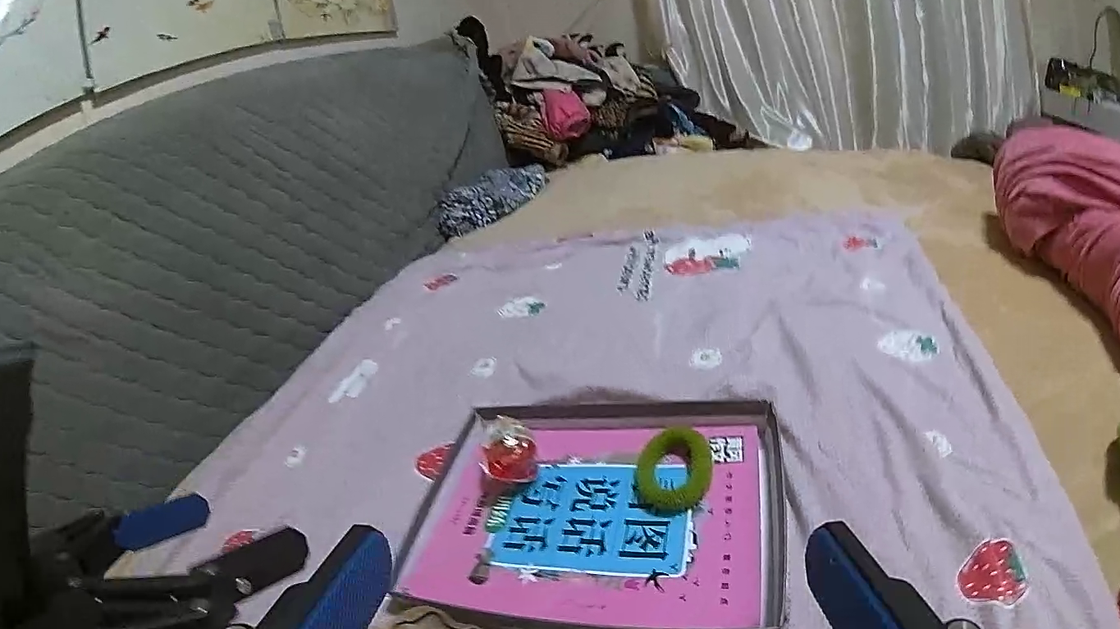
- depth order the green scrunchie located at (686,444) vs the grey headboard located at (221,232) - farther: the grey headboard
- point-to-point distance the green scrunchie located at (686,444)–the grey headboard located at (221,232): 33 in
